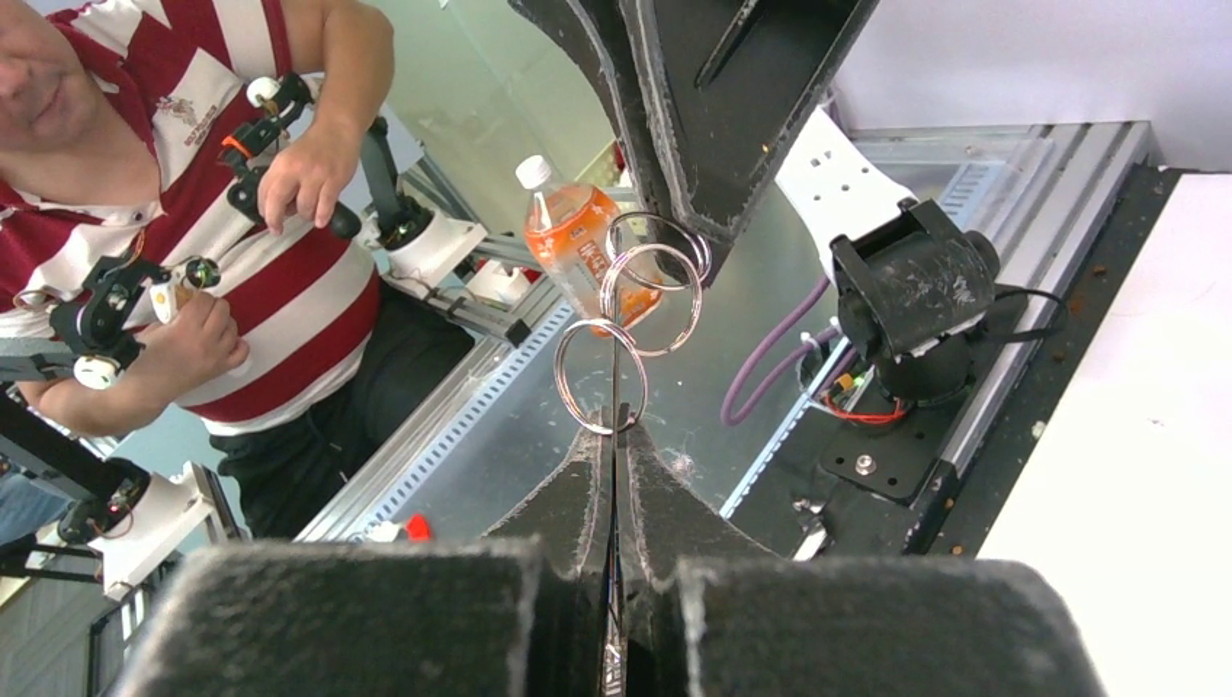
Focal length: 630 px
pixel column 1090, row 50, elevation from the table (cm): 7.2
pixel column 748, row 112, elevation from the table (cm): 34.7
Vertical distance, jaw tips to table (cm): 30.8
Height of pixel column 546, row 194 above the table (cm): 17.3
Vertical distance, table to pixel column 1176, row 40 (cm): 7.3
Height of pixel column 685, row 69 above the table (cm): 35.9
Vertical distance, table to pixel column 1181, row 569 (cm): 0.0
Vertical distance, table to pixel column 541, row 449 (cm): 0.0
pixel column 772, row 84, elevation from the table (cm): 34.8
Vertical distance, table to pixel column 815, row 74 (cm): 34.4
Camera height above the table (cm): 40.9
